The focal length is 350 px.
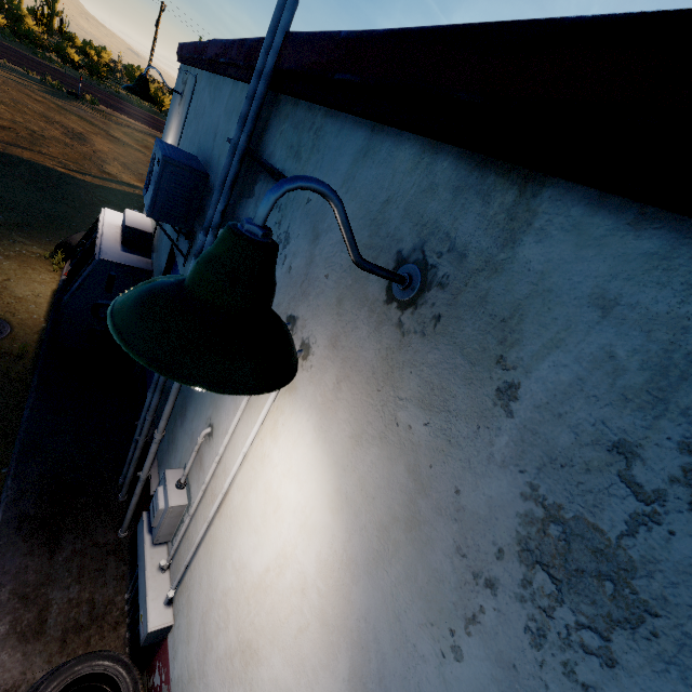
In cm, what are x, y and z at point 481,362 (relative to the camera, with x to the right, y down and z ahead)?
(33, 4, 85)

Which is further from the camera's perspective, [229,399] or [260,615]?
[229,399]

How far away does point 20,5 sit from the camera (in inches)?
2034

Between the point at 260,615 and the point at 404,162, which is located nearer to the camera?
the point at 404,162

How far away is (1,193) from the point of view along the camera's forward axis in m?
8.02

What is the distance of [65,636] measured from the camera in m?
2.63

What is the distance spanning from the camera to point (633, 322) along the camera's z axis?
0.63 metres

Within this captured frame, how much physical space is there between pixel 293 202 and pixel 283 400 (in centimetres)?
101

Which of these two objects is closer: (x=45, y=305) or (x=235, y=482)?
(x=235, y=482)

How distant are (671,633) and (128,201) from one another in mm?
14285

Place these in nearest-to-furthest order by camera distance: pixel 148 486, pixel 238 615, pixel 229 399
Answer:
pixel 238 615, pixel 229 399, pixel 148 486

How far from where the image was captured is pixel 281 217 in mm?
1861

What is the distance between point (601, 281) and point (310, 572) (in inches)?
49.4

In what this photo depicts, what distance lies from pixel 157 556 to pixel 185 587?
47cm

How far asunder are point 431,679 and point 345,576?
1.14 feet

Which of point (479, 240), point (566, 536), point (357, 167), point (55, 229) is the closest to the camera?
point (566, 536)

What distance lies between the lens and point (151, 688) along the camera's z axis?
235cm

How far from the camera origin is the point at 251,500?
1.66 metres

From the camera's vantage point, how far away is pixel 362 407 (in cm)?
115

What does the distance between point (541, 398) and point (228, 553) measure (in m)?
1.72

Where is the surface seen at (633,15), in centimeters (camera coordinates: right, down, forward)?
(52, -60, 63)

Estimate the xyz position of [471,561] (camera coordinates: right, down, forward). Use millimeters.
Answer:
(290, 496, 795)

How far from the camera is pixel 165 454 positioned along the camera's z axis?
2.95m
